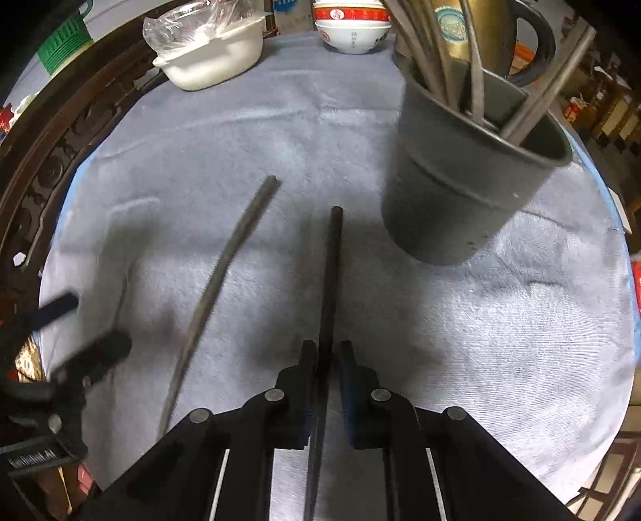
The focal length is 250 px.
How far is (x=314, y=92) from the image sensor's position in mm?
210

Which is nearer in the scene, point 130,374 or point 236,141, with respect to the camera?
point 130,374

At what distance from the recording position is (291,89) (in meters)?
0.22

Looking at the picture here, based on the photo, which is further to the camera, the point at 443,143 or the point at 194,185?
the point at 194,185

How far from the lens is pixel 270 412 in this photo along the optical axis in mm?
66

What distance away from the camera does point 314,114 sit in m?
0.20

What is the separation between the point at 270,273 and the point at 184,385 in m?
0.09

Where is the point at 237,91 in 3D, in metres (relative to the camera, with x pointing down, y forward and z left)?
(-0.243, 0.229, 0.110)

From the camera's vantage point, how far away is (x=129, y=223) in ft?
0.57

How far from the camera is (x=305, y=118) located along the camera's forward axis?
193 millimetres

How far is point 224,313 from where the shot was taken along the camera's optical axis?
0.464 feet

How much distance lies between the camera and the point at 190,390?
0.421 ft

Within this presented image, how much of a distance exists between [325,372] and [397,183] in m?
0.10

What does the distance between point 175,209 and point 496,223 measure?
22.0 centimetres

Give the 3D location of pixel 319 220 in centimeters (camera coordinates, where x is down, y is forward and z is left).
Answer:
(-4.0, 15.6, 0.3)

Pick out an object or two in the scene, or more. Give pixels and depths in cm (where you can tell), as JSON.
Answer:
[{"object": "round table", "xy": [480, 328], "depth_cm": 12.6}, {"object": "dark grey plastic holder cup", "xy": [460, 192], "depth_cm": 8.0}, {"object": "white plastic-covered basin", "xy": [212, 52]}]

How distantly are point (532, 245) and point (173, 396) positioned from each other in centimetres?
28.2

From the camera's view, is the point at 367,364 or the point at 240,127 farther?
the point at 240,127
